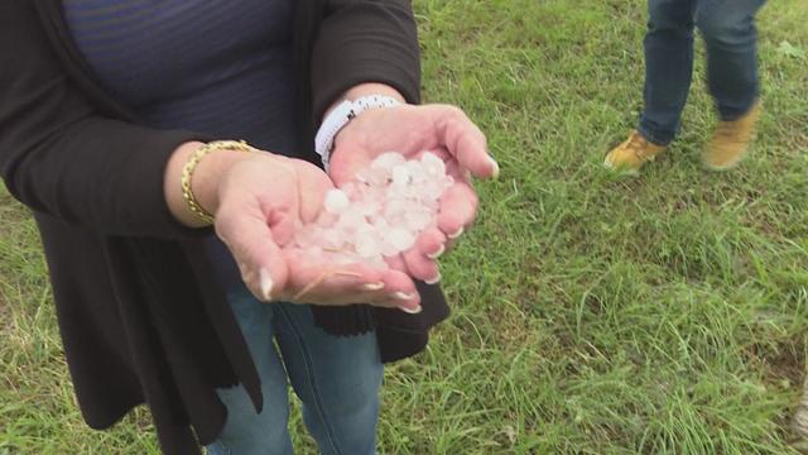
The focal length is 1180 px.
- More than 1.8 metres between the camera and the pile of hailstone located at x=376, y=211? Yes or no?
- no
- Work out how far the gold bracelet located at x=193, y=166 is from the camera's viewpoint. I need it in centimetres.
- about 92.8 centimetres
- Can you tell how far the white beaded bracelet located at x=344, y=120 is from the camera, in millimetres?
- about 1025 millimetres
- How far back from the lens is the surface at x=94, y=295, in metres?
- about 1.091 metres
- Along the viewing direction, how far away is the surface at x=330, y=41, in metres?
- about 1.047 metres
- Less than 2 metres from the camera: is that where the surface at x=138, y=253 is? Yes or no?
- yes
